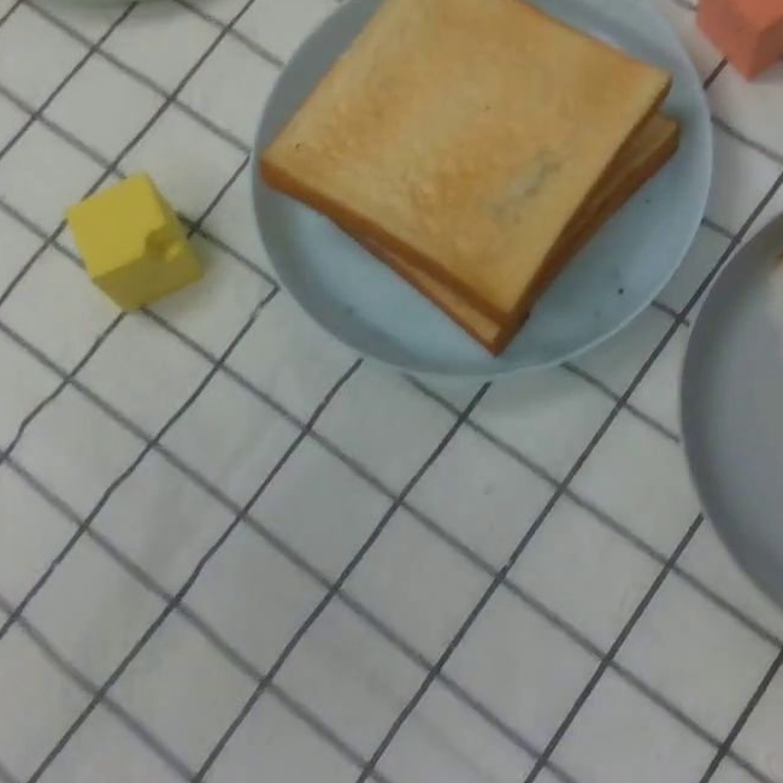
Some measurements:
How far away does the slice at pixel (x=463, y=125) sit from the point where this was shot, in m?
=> 0.415
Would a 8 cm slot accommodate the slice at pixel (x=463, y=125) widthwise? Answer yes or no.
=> no
